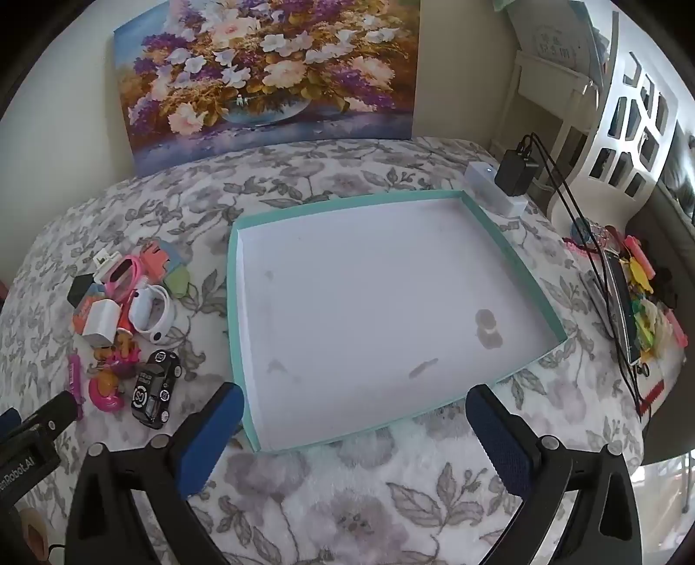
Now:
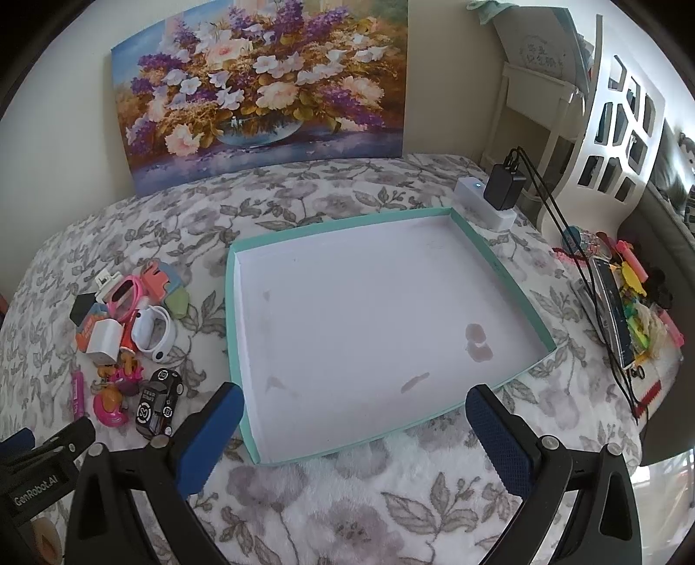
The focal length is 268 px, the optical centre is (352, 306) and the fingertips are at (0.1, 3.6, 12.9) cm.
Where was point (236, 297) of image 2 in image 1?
[238, 276]
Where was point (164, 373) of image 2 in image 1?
[162, 354]
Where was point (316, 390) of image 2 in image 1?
[319, 374]
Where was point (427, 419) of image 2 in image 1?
[435, 407]
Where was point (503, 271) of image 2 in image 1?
[515, 257]
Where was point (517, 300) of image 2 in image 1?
[528, 287]
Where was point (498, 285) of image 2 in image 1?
[509, 272]
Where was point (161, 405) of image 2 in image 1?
[158, 388]
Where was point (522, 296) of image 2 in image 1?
[534, 283]
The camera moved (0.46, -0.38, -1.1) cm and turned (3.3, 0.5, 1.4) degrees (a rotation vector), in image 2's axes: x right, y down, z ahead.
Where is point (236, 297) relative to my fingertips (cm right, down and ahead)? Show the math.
In image 1: (238, 276)
Lens distortion: small
With the camera's turn undone = (238, 276) rotated by (-3.3, -0.5, -1.4) degrees = (235, 294)
Disparity in y = 294 - 297 = -3 px, too small to triangulate
Estimated depth ≈ 26.1 cm
Right of the camera ≈ -12.0 cm
Down from the camera ≈ -0.9 cm
Offset = (right, down, depth) - fingertips = (-12.0, -0.9, 26.1) - (0.1, 3.6, 12.9) = (-12.1, -4.5, 13.2) cm
Between the fingers? no
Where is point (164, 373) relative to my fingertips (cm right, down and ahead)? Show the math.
In image 1: (162, 354)
Lens distortion: too large to triangulate
Estimated depth ≈ 20.2 cm
Right of the camera ≈ -17.7 cm
Down from the camera ≈ 6.3 cm
Offset = (right, down, depth) - fingertips = (-17.7, 6.3, 20.2) - (0.1, 3.6, 12.9) = (-17.8, 2.7, 7.3) cm
Between the fingers? no
